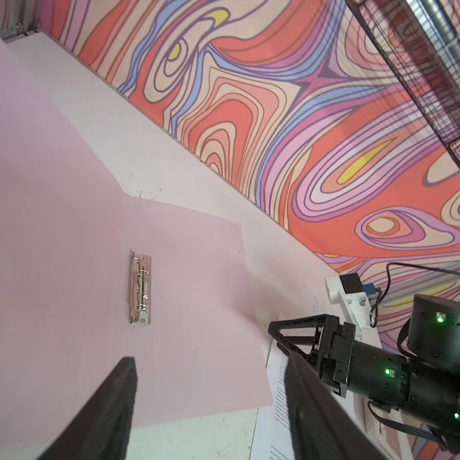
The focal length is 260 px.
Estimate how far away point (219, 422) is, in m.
0.351
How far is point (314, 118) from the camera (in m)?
0.569
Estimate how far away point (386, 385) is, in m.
0.287
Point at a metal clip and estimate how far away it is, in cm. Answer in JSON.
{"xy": [142, 261], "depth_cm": 39.4}
